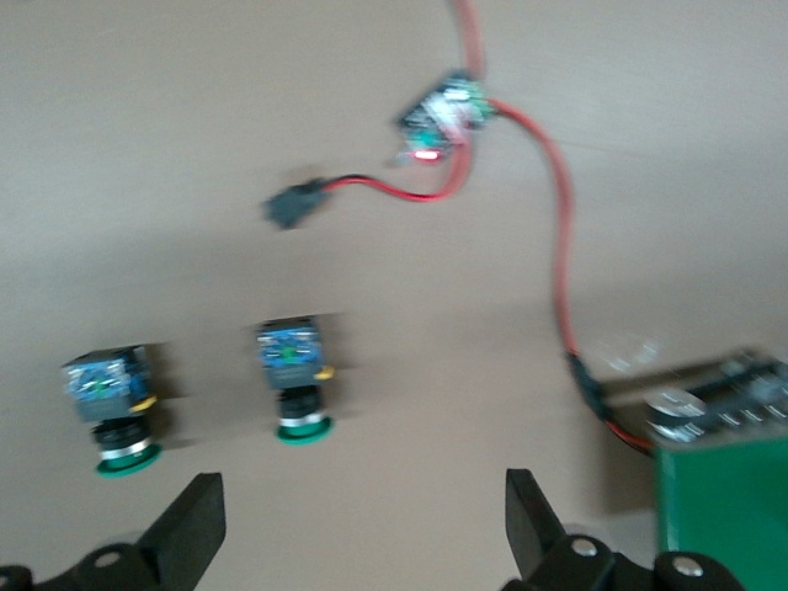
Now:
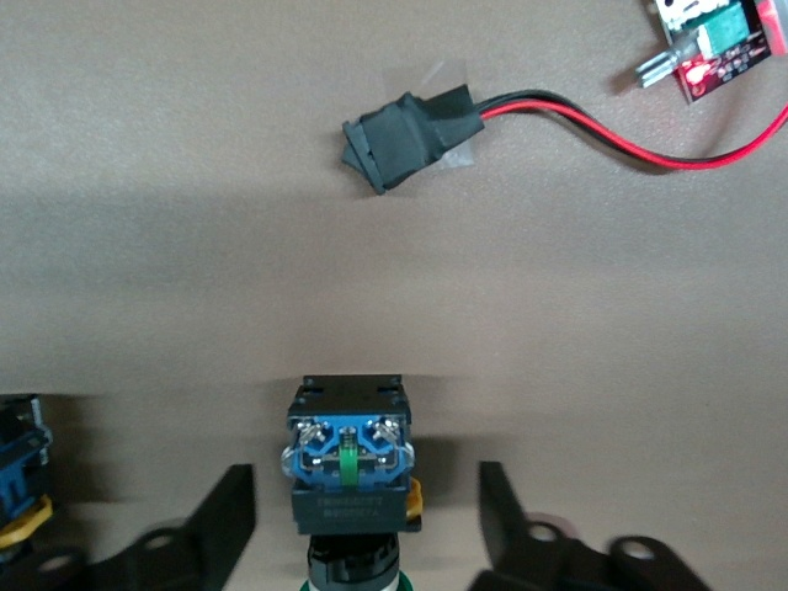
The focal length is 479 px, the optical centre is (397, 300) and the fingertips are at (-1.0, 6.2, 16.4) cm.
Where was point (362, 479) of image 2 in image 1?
[296, 360]
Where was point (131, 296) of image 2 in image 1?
[176, 289]
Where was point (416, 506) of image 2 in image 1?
[329, 373]
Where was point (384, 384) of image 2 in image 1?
[302, 318]
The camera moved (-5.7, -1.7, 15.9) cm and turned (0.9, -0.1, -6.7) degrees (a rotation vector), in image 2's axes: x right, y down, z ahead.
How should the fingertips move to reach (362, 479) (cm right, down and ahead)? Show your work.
Match in image 1: (296, 360)
Lens distortion: small
Corrected for the turn = (296, 360) rotated by (-0.9, 0.1, 6.7) degrees = (290, 355)
Disparity in y = 355 - 479 = -124 px
Pixels from centre = 355 - 300 = 55 px
Depth = (focal length · move down - pixels from centre · move ahead) / disparity = (479 · (-1.7) - 55 · 15.9) / (-124) = (-814.3 - 874.5) / (-124) = -1688.8 / (-124) = 13.6 cm
Right of the camera = (x - centre x) · depth / focal length = (362 - 397) · 13.6 / 479 = -1.0 cm
Down from the camera = (y - centre y) · depth / focal length = (479 - 300) · 13.6 / 479 = 5.1 cm
Offset = (right, down, depth) - fingertips = (-1.0, 5.1, 13.6) - (-1.0, 6.2, 16.4) = (0.0, -1.1, -2.8) cm
Between the fingers? maybe
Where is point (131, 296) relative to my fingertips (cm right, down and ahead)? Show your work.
Match in image 1: (176, 289)
Lens distortion: small
Corrected for the turn = (176, 289) rotated by (-0.9, 0.1, 6.7) degrees = (180, 271)
Disparity in x = 180 - 131 = 49 px
Pixels from centre = 180 - 397 = -217 px
Depth = (focal length · move right - pixels from centre · move ahead) / disparity = (479 · (-5.7) - (-217) · 15.9) / 49 = (-2730.3 - (-3450.3)) / 49 = 720 / 49 = 14.7 cm
Right of the camera = (x - centre x) · depth / focal length = (131 - 397) · 14.7 / 479 = -8.2 cm
Down from the camera = (y - centre y) · depth / focal length = (296 - 300) · 14.7 / 479 = -0.1 cm
Offset = (right, down, depth) - fingertips = (-8.2, -0.1, 14.7) - (-1.0, 6.2, 16.4) = (-7.2, -6.3, -1.7) cm
Between the fingers? no
